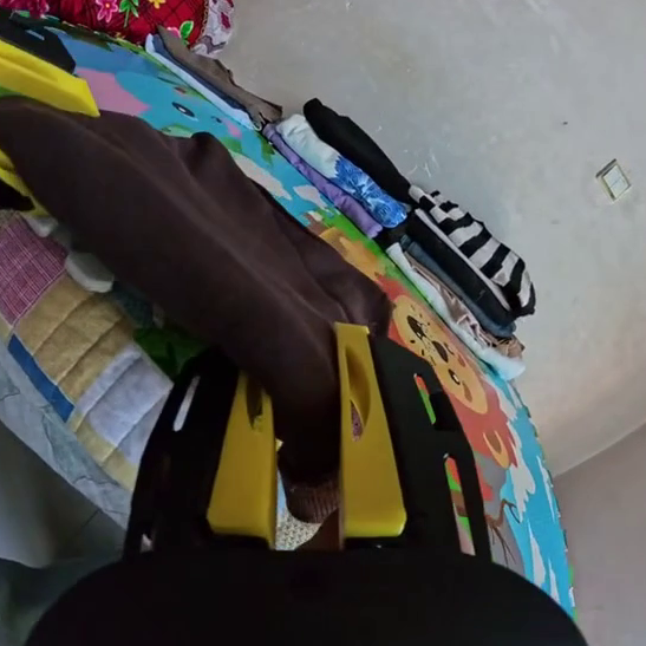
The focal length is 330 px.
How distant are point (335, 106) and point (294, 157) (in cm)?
54.4

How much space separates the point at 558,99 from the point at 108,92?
156.7 cm

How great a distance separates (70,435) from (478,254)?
103.6 centimetres

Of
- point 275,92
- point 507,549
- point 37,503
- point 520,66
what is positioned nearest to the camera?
point 507,549

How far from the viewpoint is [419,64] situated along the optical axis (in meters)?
1.109

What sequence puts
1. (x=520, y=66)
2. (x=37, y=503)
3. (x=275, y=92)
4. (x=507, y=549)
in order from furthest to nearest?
(x=275, y=92) → (x=520, y=66) → (x=37, y=503) → (x=507, y=549)

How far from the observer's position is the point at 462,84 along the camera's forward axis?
110.1 centimetres

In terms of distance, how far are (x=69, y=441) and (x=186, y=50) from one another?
134.9cm

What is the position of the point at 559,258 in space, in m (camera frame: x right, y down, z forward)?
(1.079, -0.301, 1.282)

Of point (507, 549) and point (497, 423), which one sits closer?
point (507, 549)

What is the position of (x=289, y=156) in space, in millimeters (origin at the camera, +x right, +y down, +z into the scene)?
(-101, -528, 974)

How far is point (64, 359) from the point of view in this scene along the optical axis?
0.250 metres

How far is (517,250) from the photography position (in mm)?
1332

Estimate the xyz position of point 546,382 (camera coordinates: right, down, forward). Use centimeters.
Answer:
(121.6, 30.9, 155.3)

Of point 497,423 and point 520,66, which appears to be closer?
point 497,423

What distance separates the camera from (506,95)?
106.6 centimetres

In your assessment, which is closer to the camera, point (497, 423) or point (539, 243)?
point (497, 423)

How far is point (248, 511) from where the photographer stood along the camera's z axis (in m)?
0.060

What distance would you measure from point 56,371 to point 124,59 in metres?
0.919

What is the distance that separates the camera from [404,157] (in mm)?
1307

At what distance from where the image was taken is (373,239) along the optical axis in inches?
41.49

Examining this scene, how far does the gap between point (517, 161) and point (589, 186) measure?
1.173ft

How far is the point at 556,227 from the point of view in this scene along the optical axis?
48.47 inches
